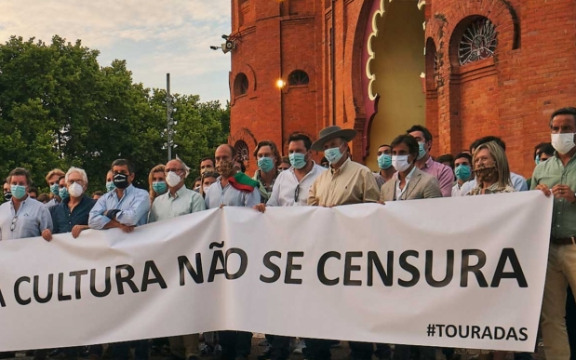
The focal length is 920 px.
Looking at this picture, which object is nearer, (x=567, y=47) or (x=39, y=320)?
(x=39, y=320)

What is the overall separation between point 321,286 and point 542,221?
2.11 metres

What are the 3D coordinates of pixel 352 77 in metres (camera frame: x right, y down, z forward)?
(1.95, -3.12, 28.20)

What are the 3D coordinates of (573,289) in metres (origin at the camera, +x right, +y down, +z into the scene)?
(2.22, 0.85, 7.28)

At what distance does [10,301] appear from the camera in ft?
33.2

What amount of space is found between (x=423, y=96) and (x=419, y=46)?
1615 mm

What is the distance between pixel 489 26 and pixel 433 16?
2104 millimetres

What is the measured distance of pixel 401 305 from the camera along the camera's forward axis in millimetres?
7974

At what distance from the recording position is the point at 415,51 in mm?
28049

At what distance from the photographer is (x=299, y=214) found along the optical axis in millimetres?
8657

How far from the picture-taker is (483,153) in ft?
25.5

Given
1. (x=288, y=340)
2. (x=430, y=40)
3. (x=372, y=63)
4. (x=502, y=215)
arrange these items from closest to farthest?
(x=502, y=215)
(x=288, y=340)
(x=430, y=40)
(x=372, y=63)

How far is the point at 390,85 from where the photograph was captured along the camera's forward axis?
27.6 meters

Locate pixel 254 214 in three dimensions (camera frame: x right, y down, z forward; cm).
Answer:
(-32, 33, 892)

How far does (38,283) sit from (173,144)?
1996 inches

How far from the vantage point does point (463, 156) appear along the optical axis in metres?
10.1

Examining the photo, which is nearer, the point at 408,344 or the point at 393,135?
the point at 408,344

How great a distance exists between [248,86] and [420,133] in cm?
2421

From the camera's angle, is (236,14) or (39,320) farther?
(236,14)

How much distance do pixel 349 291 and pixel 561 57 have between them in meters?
11.4

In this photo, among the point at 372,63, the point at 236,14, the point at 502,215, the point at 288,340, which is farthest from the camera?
the point at 236,14

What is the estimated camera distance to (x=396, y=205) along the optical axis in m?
8.12

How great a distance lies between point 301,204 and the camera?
9.27 m
